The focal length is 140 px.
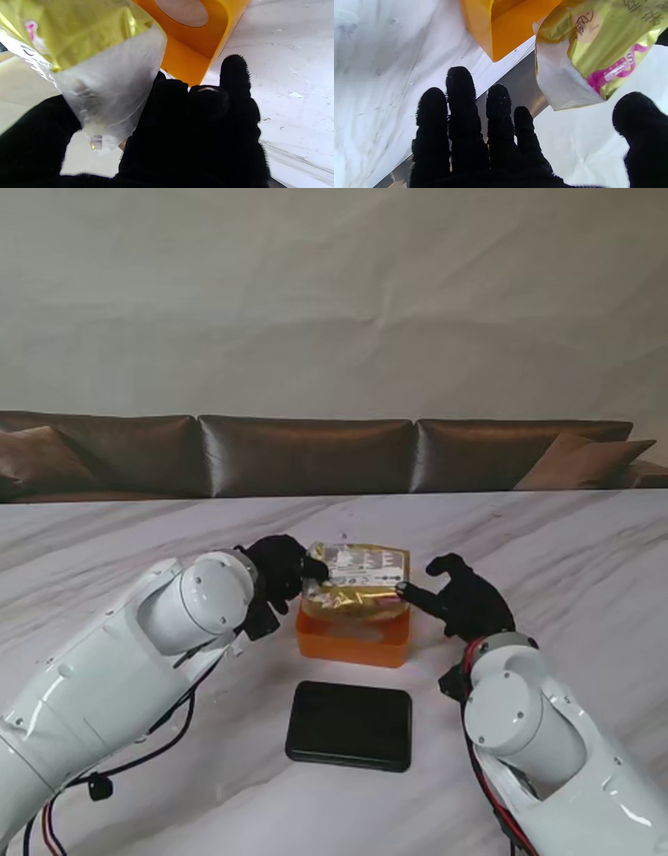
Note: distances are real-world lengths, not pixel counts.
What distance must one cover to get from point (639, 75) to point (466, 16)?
57.1cm

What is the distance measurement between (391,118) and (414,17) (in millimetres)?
195

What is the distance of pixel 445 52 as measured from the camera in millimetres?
211

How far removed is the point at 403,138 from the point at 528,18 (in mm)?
386

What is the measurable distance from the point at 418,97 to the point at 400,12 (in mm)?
160

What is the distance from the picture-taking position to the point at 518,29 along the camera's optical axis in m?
0.232

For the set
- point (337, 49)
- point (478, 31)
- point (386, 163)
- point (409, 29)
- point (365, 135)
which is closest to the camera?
point (337, 49)

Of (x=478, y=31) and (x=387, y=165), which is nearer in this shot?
(x=478, y=31)

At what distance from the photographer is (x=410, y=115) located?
0.286 m

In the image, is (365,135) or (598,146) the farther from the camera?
(598,146)

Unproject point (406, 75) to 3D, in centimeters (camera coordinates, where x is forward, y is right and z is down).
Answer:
(19.4, -12.8, -2.7)

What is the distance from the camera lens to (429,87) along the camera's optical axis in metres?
0.255

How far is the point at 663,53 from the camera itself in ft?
1.519

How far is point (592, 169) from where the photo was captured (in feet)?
1.359

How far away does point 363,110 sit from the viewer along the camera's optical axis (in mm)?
190

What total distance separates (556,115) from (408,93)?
1.350 ft

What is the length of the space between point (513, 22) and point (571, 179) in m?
0.448

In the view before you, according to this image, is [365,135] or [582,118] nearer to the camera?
[365,135]

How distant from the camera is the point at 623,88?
0.454 meters

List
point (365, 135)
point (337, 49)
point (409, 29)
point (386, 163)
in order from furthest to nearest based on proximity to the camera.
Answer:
point (386, 163) → point (365, 135) → point (409, 29) → point (337, 49)

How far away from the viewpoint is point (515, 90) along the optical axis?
50.0cm

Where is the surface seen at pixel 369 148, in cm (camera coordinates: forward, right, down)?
(27.7, -25.7, 10.5)

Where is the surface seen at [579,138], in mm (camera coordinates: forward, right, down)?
(438, 244, 135)
